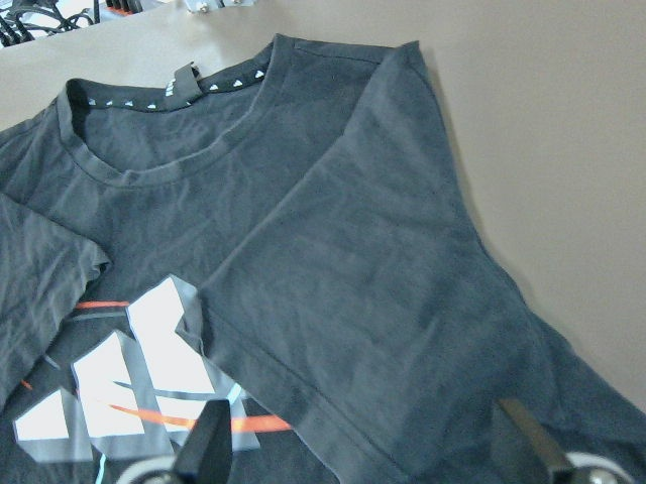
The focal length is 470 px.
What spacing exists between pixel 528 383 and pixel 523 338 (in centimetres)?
2.4

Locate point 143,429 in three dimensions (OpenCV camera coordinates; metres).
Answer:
(-0.106, 0.111, 0.273)

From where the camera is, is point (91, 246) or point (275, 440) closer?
point (275, 440)

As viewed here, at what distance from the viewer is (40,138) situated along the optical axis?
423 millimetres

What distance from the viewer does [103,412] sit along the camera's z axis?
287 mm

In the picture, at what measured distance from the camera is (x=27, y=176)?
0.412 m

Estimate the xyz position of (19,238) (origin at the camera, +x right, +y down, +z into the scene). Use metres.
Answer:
(-0.253, -0.001, 0.386)

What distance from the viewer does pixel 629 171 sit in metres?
0.278

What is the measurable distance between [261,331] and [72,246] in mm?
187

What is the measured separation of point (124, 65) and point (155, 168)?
134 mm

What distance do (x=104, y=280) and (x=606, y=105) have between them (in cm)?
37.0

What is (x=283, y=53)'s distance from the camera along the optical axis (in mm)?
387

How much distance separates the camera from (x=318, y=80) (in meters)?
0.374

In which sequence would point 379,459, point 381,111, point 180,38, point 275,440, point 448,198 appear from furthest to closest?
point 180,38 → point 381,111 → point 448,198 → point 275,440 → point 379,459

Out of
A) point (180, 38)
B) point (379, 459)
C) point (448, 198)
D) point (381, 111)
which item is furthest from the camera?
point (180, 38)

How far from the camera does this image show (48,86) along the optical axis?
0.459m

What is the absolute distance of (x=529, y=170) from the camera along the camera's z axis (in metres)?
0.297

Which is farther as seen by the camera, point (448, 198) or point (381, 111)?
point (381, 111)

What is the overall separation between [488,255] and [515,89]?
0.130 m

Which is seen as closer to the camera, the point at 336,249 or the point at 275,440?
the point at 275,440

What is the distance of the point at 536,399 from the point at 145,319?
24.6 centimetres

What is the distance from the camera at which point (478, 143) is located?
316mm

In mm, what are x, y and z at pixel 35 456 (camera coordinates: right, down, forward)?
(-177, 133, 284)
